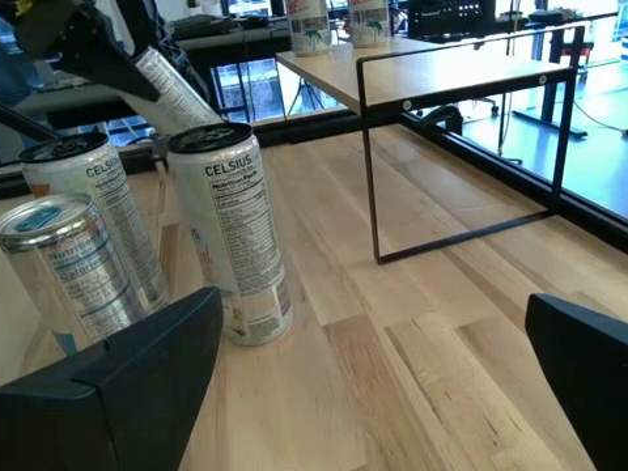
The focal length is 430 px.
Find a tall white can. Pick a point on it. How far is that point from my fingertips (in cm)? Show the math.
Where the fingertips would meet: pixel (385, 309), depth ≈ 10.9 cm
Tall white can: pixel (312, 47), depth ≈ 59.3 cm
Forward = object depth − fingertip depth = 59.3 − 10.9 = 48.4 cm
Right of the fingertips ≈ -5.5 cm
Down from the fingertips ≈ -28.4 cm
Total distance = √(forward² + right² + down²) = √(48.4² + (-5.5)² + (-28.4)²) = 56.4 cm
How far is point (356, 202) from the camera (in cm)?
51.7
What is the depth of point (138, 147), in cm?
72.4
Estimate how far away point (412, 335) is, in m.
0.32
